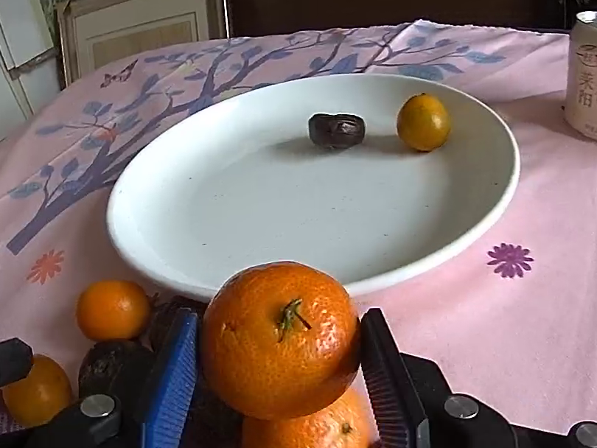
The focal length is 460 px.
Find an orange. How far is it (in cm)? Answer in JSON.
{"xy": [280, 340], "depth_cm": 10.6}
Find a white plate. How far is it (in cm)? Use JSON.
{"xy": [231, 191], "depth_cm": 31.2}
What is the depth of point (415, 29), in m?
0.512
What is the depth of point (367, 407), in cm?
16.8
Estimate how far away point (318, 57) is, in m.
0.487
